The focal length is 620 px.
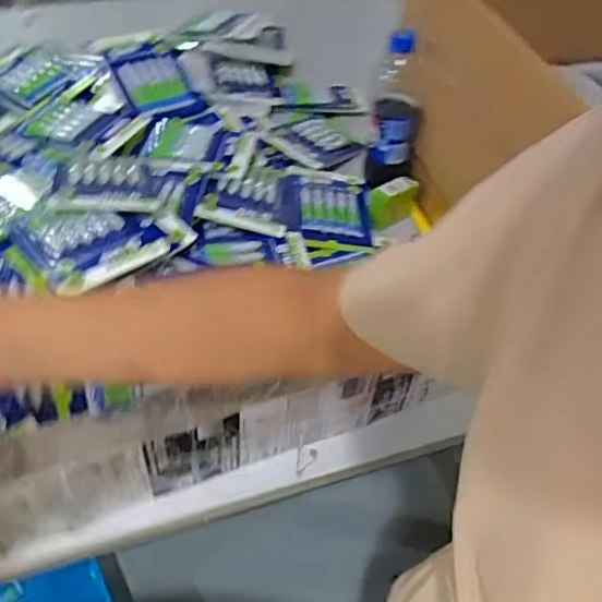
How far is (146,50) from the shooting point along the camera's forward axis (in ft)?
3.01

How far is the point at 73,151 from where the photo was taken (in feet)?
2.61

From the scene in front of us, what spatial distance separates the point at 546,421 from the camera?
25.3 centimetres

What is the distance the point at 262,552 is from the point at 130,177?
0.93 metres

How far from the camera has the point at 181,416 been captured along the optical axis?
0.54 m

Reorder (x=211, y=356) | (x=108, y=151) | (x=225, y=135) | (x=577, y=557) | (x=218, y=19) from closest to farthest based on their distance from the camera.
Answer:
(x=577, y=557)
(x=211, y=356)
(x=108, y=151)
(x=225, y=135)
(x=218, y=19)

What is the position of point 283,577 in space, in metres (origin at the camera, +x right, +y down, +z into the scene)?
(-0.039, 0.597, 1.339)

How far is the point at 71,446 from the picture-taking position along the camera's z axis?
51.3cm

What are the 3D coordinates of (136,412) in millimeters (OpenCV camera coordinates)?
(-141, 96, 535)

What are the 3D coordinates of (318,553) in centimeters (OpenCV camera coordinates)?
(4.0, 55.5, 136.5)

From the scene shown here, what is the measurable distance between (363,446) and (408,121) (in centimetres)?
43.7

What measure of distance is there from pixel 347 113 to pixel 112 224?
21.15 inches

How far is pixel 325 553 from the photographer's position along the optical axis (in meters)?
1.37

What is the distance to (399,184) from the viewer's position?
0.86 metres

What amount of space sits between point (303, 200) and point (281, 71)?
0.42 meters

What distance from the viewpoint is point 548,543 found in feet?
0.85

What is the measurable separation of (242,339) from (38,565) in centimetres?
34.7

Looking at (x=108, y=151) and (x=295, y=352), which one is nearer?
(x=295, y=352)

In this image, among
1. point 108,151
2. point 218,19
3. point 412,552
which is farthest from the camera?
point 412,552

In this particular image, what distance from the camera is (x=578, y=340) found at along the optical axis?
23.4cm

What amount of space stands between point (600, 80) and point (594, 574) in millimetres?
968

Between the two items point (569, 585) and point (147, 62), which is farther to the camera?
point (147, 62)

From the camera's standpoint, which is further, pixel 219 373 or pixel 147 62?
pixel 147 62
